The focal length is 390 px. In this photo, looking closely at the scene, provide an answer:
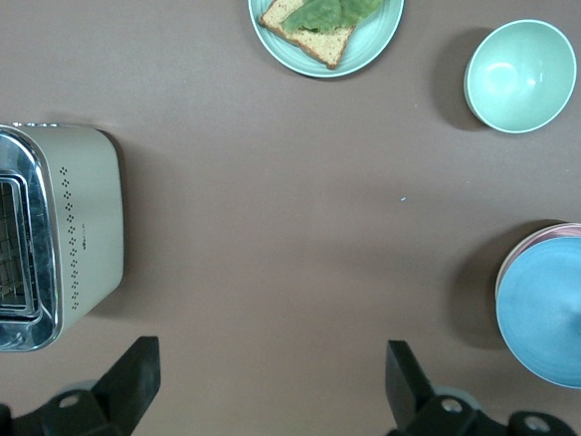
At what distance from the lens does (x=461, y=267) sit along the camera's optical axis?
1.898 feet

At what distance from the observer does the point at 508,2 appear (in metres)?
0.499

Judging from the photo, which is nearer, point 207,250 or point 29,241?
point 29,241

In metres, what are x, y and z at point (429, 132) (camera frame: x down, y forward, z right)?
(-0.120, 0.538, 0.196)

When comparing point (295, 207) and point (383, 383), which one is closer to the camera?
point (295, 207)

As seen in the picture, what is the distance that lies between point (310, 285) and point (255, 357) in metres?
0.154

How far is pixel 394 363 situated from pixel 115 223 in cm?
49.6

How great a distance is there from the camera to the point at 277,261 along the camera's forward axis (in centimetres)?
58.6

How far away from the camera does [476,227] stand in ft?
1.852

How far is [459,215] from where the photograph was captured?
0.562 meters

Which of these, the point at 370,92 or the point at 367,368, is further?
the point at 367,368

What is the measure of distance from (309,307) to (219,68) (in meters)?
0.374

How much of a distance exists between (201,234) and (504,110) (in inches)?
18.23

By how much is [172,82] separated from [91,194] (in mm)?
189

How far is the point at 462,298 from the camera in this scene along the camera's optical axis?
58.9cm

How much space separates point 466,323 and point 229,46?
0.541 meters

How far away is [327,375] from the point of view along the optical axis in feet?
2.050

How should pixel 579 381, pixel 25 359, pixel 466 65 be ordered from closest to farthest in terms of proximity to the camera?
1. pixel 466 65
2. pixel 579 381
3. pixel 25 359

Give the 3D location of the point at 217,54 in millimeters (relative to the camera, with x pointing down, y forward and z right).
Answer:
(-224, 525, -100)

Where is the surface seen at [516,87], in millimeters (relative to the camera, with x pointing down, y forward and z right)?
(-177, 512, 307)

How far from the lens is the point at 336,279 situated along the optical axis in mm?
589

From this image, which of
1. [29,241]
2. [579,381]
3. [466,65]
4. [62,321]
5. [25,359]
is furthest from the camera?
[25,359]

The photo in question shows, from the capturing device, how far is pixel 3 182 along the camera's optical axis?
1.287 ft
